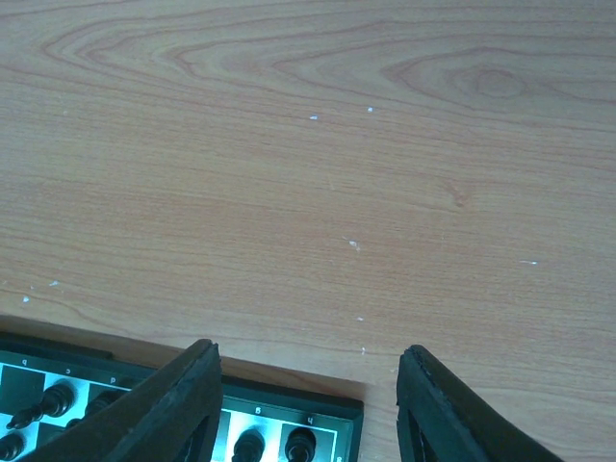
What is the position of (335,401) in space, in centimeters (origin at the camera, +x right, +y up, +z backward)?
(1.6, -10.4, -22.7)

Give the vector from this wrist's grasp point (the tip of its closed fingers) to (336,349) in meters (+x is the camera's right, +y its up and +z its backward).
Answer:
(0.016, -0.041, -0.141)

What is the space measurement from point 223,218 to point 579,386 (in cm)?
23.8

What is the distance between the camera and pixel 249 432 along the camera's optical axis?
0.740 feet

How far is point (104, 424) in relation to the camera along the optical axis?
0.178 ft

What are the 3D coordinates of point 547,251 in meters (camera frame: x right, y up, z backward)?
(0.142, -0.013, -0.222)

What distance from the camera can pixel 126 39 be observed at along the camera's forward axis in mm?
257

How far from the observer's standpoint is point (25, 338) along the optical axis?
255mm

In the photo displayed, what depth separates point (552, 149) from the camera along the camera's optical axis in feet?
0.731

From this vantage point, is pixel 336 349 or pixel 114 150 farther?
pixel 114 150

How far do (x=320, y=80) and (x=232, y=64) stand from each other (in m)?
0.060

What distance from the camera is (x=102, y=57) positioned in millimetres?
259

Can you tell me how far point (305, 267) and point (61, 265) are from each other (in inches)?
6.75

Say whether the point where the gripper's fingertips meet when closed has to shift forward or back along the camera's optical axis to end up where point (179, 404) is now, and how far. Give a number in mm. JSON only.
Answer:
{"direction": "back", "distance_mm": 29}

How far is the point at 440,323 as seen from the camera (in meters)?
0.229

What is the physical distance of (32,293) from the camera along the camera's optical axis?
0.262 m

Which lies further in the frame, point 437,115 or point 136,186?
point 136,186

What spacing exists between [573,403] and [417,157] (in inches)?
6.77

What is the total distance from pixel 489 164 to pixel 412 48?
0.086 m

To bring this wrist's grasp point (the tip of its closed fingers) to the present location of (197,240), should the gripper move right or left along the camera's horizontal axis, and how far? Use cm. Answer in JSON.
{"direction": "left", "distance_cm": 7.4}

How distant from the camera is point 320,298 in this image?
0.781ft

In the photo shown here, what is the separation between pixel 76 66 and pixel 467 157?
27.0 cm

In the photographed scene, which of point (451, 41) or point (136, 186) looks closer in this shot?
point (451, 41)

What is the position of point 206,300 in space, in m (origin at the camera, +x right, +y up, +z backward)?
(-0.067, -0.046, -0.247)

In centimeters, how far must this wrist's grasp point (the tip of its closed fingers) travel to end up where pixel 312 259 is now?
14.4
